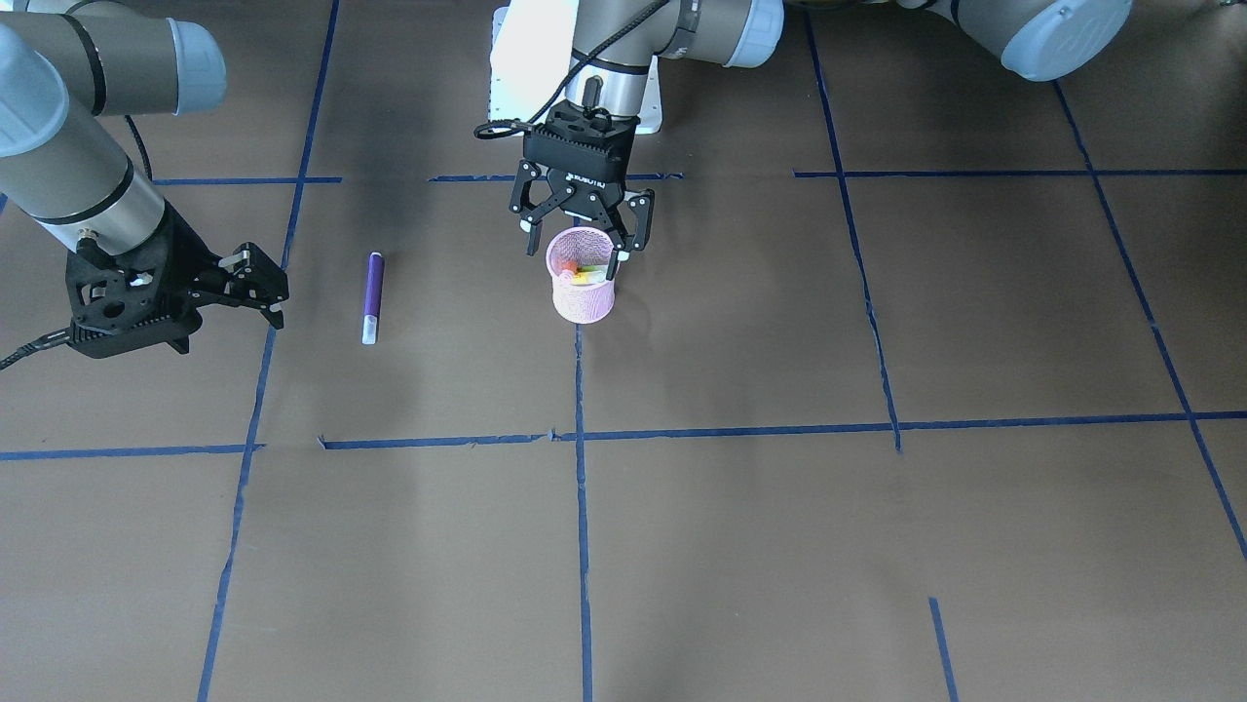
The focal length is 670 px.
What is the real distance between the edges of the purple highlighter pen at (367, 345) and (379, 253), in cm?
13.3
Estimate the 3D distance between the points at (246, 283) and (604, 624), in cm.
50.6
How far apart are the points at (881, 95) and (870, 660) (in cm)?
84.7
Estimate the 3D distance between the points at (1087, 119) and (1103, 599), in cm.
75.7
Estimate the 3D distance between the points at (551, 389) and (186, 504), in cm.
44.2
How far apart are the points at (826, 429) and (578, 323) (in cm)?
34.8
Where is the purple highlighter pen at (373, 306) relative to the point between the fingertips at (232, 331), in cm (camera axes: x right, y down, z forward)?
6.0, -4.1, 21.5
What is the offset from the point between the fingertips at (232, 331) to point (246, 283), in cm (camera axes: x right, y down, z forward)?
3.7, -4.4, -4.1
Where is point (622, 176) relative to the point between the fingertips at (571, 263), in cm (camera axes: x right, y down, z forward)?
5.7, -7.7, -7.3
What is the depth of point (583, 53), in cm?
60.3
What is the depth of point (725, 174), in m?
1.011
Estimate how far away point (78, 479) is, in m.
0.785
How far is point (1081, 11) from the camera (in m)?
0.677
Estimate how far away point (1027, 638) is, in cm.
76.0
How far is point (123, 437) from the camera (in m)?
0.811
